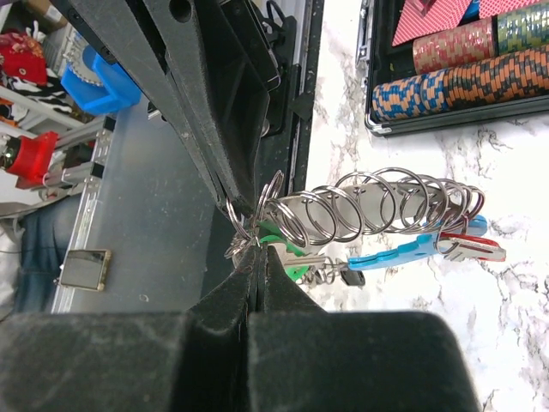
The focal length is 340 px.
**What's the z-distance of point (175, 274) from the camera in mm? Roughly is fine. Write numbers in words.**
Five hundred twenty-two millimetres

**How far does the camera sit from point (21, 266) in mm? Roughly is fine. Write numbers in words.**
Nine hundred forty millimetres

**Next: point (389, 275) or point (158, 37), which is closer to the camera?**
Point (158, 37)

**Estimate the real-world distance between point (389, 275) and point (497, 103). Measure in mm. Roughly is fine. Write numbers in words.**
One hundred eighty-four millimetres

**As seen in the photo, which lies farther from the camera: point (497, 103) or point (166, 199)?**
Point (166, 199)

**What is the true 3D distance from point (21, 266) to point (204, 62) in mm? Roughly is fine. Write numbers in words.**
One thousand ninety millimetres

